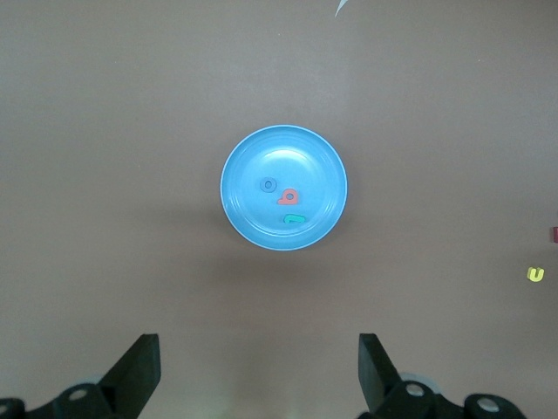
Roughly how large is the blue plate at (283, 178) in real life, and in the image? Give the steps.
Actual size: about 19.6 cm
Edge pixels: (283, 125), (283, 250)
Size in pixels = 250 - 125 = 125 px
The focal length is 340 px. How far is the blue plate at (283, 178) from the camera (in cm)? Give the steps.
Distance from the camera = focal length * actual size / size in pixels = 340 * 19.6 / 125 = 53.3 cm
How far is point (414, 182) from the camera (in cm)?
55.4
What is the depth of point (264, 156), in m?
0.54
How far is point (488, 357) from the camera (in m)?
0.63
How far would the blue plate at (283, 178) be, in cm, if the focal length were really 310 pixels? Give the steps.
Distance from the camera = focal length * actual size / size in pixels = 310 * 19.6 / 125 = 48.6 cm
